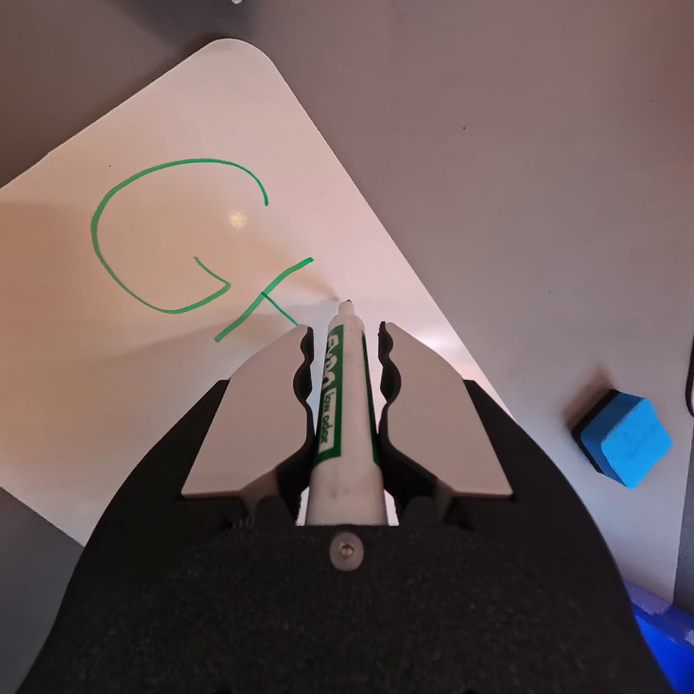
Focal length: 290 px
### How far does pixel [213, 129] lie from the point of view of this shot?
[A] 141 mm
[B] 294 mm
[A]

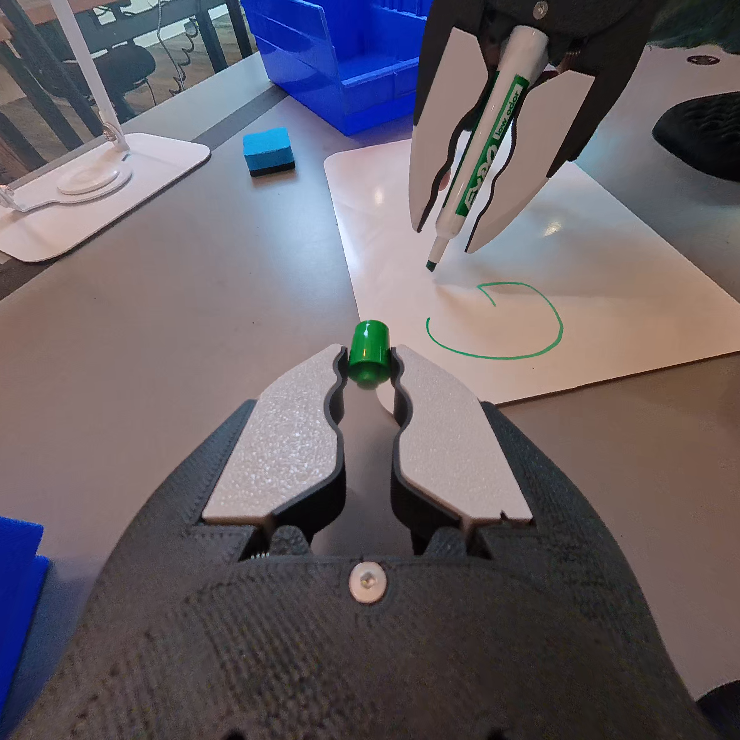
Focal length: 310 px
### How far does pixel [206, 658] lie from the point of view of this shot?
[A] 21 mm
[B] 162 mm
[C] 82 mm
[D] 42 mm
[D]

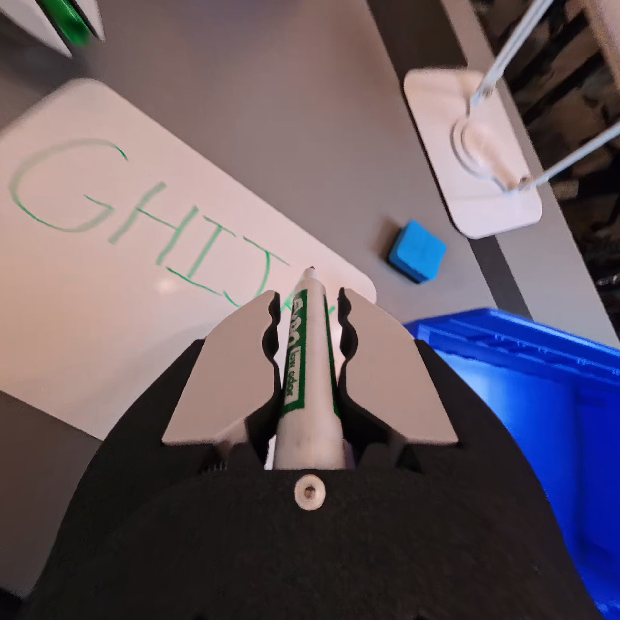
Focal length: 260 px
### How far does pixel [357, 226] lie from the point of view of this shot?
[A] 277 mm
[B] 1075 mm
[C] 546 mm
[A]

